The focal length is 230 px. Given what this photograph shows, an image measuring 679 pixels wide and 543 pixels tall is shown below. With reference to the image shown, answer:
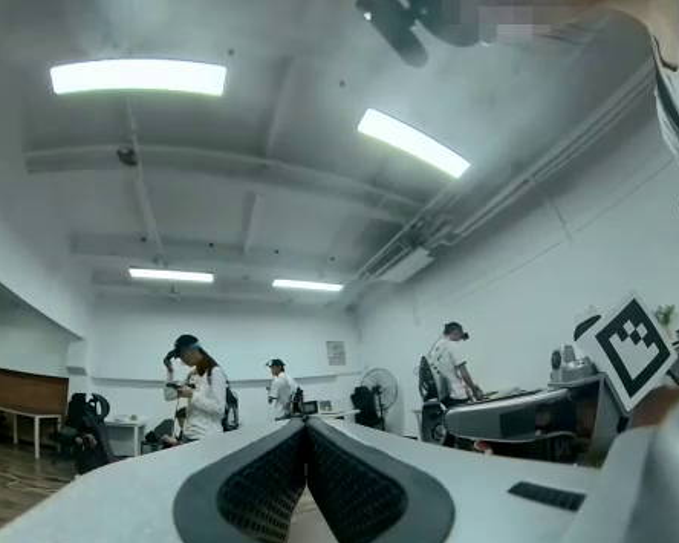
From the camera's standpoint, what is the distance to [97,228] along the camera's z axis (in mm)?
2291

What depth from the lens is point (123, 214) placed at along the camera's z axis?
2.324 metres

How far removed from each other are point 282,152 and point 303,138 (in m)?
0.286

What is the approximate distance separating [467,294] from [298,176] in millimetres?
2825

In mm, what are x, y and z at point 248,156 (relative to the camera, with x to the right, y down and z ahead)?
(-897, -1220, 2194)

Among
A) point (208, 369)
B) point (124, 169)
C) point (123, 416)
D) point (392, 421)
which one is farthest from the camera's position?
point (392, 421)

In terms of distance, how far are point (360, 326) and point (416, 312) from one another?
5.463 feet

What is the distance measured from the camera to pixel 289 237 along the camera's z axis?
3.610 m

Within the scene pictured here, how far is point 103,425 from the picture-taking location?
69.3 cm

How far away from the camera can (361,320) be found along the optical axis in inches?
211.06

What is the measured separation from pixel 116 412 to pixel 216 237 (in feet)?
11.453

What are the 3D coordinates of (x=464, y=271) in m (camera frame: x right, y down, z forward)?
(1.884, -0.034, 3.403)

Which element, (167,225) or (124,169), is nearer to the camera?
(124,169)

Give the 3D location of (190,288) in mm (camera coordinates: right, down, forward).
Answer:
(-2727, 251, 3692)

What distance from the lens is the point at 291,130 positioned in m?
2.290

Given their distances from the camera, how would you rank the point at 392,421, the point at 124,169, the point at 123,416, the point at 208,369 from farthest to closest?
the point at 392,421
the point at 123,416
the point at 124,169
the point at 208,369

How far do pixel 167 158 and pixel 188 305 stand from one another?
113.48 inches

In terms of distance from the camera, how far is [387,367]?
435.5 centimetres

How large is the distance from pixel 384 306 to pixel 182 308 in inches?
160.21

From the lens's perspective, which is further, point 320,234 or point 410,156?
point 320,234

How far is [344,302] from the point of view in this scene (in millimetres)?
5493

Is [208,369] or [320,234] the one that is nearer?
[208,369]

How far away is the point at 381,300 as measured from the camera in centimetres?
489.9
